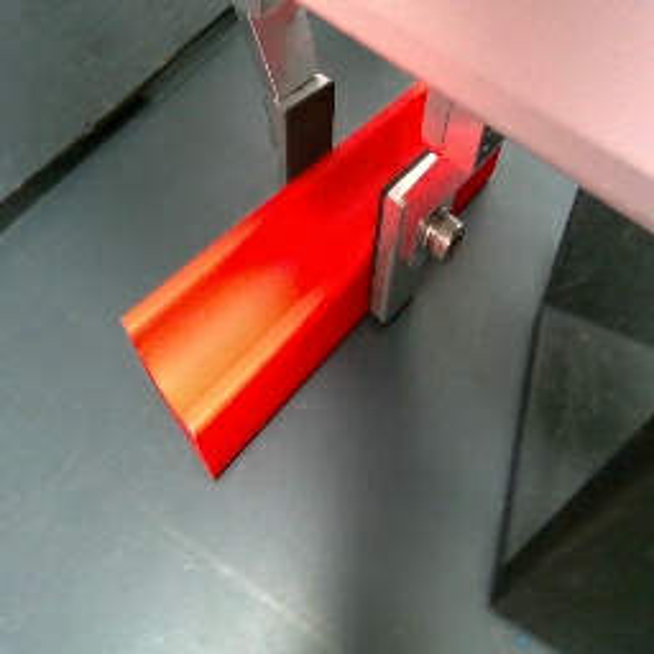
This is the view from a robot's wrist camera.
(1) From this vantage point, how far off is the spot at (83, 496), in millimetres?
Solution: 114 millimetres
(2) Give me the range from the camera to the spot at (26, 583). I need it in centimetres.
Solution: 10.4 centimetres
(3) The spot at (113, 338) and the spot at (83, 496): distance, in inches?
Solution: 1.7 inches
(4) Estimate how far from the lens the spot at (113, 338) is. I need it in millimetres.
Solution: 141 millimetres
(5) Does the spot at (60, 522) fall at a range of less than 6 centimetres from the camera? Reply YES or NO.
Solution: NO
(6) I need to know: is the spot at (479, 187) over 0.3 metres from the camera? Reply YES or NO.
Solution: NO
